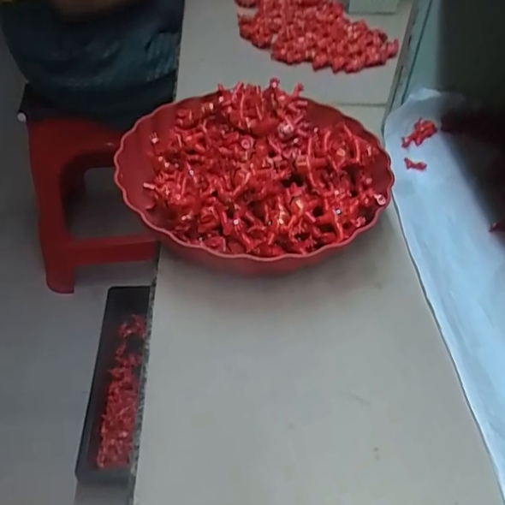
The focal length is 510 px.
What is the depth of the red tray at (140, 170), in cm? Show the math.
Opposite edges: (114, 182), (391, 196)
Real size ≈ 25.5 cm
Size in pixels = sqrt((391 - 114)^2 + (196 - 182)^2) = 277 px
Depth = focal length * real size / size in pixels = 510 * 25.5 / 277 = 46.9 cm
